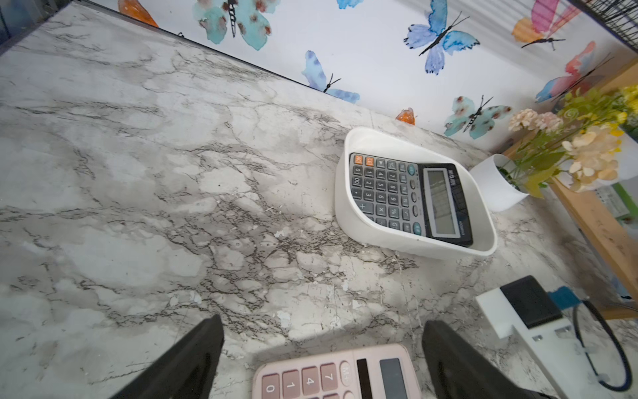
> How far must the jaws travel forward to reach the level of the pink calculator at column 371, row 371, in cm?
6.3
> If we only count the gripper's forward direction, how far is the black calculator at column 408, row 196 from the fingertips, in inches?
9.5
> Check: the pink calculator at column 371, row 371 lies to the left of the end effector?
no
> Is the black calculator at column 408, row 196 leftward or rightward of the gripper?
right
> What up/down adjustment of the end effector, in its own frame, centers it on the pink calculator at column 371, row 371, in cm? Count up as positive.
-14.8
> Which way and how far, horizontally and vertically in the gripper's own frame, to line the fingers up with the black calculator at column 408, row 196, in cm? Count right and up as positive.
13.0, -5.4
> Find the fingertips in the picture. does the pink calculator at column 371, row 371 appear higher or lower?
lower
